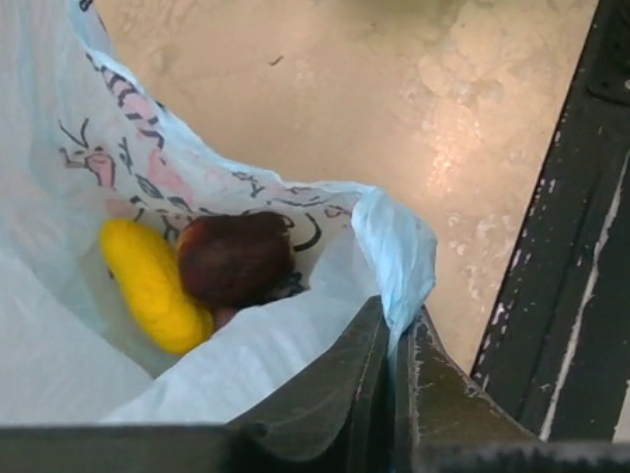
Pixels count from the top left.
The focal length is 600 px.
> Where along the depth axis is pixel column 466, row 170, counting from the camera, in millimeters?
492 mm
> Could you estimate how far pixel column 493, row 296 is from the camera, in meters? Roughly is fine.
0.46 m
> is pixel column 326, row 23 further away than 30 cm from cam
yes
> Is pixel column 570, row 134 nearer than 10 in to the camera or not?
no
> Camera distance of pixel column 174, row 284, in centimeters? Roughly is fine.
47 cm
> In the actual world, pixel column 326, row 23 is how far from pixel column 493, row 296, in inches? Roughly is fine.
11 in
